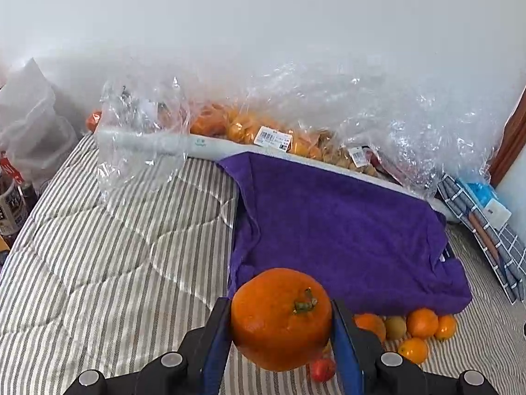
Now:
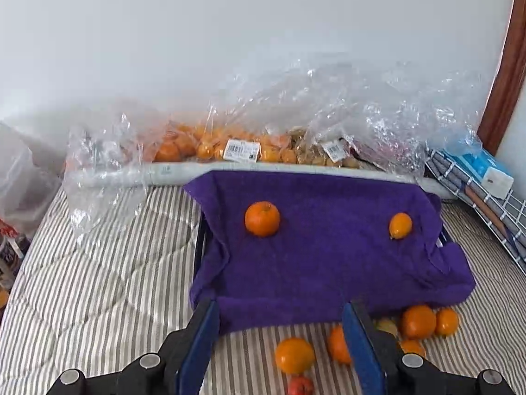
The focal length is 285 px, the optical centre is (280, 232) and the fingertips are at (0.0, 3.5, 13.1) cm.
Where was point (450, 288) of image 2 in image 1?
[450, 298]
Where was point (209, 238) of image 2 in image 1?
[241, 215]
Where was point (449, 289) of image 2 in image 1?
[449, 300]
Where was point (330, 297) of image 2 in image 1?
[347, 287]
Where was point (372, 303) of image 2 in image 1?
[382, 300]
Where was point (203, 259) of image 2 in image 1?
[240, 233]
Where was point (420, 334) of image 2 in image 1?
[423, 334]
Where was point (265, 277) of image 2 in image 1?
[291, 260]
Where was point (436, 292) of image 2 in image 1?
[438, 300]
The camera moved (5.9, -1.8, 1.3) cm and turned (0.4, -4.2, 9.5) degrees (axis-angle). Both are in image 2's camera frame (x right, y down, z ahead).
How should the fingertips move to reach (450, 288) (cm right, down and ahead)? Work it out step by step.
Match in image 1: (450, 298)
Lens distortion: too large to triangulate
Estimated depth ≈ 28.3 cm
Right of the camera ≈ 19.7 cm
Down from the camera ≈ 6.5 cm
Offset = (right, down, depth) - fingertips = (19.7, 6.5, 28.3) - (0.0, 3.5, 13.1) = (19.7, 3.0, 15.2) cm
Between the fingers? no
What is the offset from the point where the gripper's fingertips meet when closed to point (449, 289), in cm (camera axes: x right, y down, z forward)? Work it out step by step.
Match in image 1: (449, 300)
Lens distortion: too large to triangulate
Estimated depth ≈ 28.0 cm
Right of the camera ≈ 19.3 cm
Down from the camera ≈ 6.6 cm
Offset = (right, down, depth) - fingertips = (19.3, 6.6, 28.0) - (0.0, 3.5, 13.1) = (19.3, 3.1, 14.9) cm
Between the fingers? no
